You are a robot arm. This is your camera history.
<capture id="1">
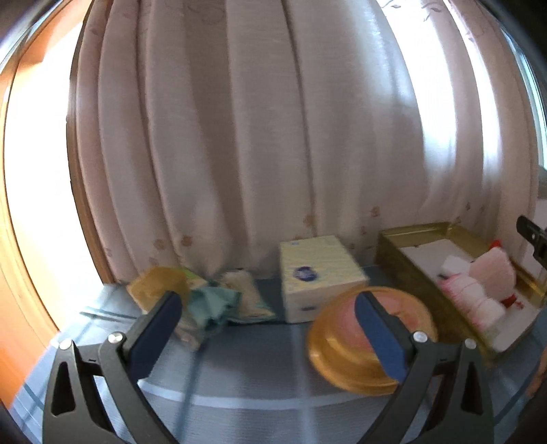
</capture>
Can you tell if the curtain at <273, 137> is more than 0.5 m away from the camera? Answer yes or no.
No
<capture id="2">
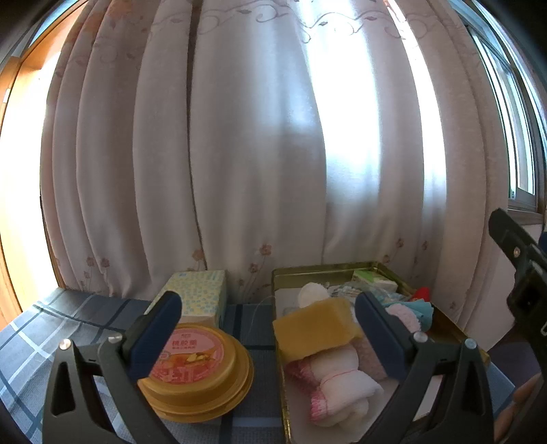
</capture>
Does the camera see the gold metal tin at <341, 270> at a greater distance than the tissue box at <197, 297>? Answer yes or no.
Yes
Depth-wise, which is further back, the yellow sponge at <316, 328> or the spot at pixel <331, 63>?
The spot at pixel <331, 63>
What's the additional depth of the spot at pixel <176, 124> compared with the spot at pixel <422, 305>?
Around 0.078 m
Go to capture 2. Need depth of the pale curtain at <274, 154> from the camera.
Around 0.266 m
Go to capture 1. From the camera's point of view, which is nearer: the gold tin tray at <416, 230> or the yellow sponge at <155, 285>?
The yellow sponge
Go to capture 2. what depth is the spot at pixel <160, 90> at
Around 0.221 m
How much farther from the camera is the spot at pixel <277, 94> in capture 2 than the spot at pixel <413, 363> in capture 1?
0.186 m
